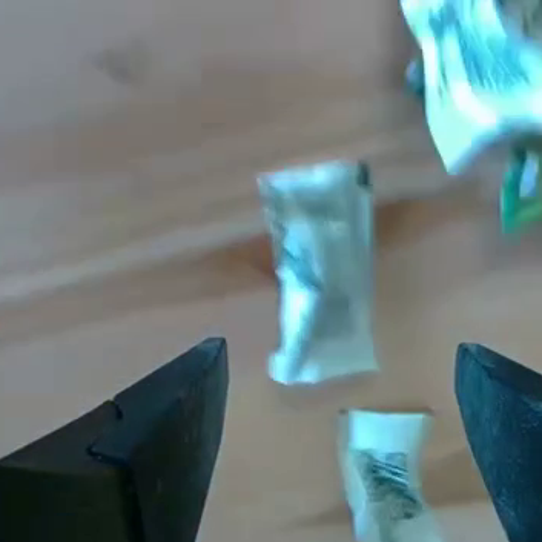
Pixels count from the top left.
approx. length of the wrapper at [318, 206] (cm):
6
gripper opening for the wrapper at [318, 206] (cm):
3
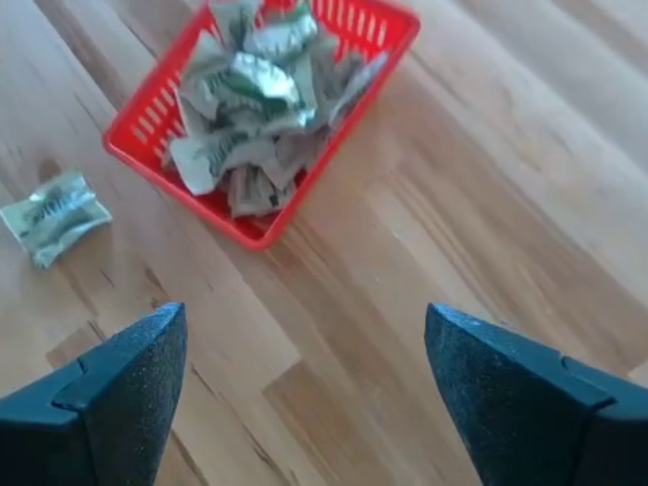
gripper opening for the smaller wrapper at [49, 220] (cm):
6
